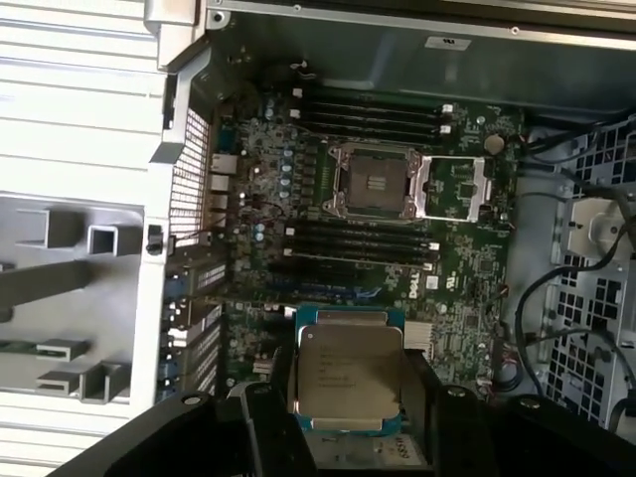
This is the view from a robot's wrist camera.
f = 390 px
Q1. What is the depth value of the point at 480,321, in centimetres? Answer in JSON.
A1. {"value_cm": 40.8}

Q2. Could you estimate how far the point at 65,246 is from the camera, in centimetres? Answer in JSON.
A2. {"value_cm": 40.7}

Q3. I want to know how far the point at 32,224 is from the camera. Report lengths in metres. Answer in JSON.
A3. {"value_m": 0.420}

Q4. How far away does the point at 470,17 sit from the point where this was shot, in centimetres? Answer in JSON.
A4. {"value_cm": 24.7}

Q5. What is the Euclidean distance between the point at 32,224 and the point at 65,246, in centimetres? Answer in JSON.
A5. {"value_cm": 5.2}

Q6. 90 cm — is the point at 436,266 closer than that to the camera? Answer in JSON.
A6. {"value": true}

